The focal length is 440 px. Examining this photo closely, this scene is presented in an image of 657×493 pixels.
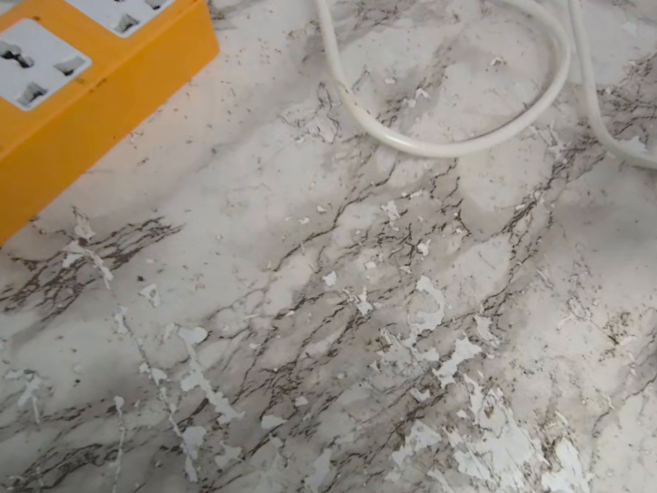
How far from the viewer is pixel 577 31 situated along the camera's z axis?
29.4cm

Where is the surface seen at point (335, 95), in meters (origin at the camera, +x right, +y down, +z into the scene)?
(0.007, -0.078, 0.261)

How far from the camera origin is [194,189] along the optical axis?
0.23 m

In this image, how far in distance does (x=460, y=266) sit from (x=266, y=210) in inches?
3.95

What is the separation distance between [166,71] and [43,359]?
0.436 ft

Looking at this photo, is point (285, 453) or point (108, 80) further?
point (108, 80)

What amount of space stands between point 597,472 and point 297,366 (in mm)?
148

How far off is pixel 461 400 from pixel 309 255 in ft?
0.32

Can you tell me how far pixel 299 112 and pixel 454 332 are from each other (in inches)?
5.49

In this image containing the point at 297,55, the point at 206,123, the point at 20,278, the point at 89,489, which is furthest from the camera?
the point at 297,55

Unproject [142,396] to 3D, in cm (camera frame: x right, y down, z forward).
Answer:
(-7.1, 5.7, 19.3)

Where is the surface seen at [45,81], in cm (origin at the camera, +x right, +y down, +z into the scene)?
(-10.9, -6.1, 21.7)

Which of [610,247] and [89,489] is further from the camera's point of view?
[610,247]

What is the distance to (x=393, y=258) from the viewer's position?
0.722 ft

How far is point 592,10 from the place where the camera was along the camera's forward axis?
0.31 m

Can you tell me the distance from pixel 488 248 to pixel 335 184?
0.285 feet

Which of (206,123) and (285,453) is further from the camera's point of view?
(206,123)

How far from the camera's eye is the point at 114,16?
23.3 centimetres

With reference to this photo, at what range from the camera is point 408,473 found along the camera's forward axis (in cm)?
17.8

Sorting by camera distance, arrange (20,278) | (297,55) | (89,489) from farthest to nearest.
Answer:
(297,55)
(20,278)
(89,489)

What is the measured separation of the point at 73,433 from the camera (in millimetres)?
187

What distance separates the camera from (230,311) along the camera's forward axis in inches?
8.18

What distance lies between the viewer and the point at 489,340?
202mm
